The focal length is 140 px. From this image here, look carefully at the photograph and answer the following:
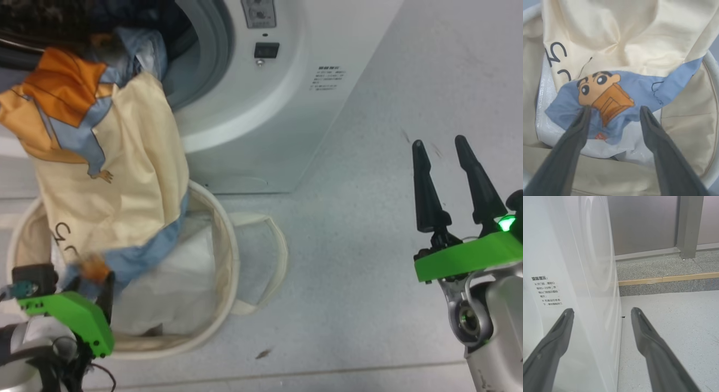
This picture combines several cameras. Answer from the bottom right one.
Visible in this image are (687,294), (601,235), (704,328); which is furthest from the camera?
(687,294)

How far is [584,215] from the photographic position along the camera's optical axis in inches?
9.15

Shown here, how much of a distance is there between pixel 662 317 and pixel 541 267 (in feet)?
2.301

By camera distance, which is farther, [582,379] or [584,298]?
[582,379]

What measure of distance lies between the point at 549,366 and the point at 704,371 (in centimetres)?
62.5

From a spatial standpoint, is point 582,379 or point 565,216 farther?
point 582,379

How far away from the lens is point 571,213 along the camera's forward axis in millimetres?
180

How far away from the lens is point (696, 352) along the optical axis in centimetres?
60.6

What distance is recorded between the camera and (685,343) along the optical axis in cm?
64.1

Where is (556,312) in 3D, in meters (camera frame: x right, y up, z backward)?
(-0.098, -0.029, -0.207)

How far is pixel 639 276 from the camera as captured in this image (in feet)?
3.072

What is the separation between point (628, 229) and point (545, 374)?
3.746 feet

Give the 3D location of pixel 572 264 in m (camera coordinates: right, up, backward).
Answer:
(-0.065, 0.039, -0.186)

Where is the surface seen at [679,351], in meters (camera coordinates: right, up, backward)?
(0.232, -0.231, -0.611)

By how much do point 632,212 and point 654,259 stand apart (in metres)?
0.371

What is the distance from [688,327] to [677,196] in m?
0.843

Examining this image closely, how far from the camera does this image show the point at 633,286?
92.7cm

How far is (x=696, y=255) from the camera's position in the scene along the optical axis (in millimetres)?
1090

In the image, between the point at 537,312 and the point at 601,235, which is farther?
the point at 601,235

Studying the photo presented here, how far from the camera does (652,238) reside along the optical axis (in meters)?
1.117

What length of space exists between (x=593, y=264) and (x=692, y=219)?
2.994 ft

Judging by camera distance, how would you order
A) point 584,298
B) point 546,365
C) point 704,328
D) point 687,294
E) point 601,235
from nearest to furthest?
point 546,365 < point 584,298 < point 601,235 < point 704,328 < point 687,294

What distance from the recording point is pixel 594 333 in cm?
26.5
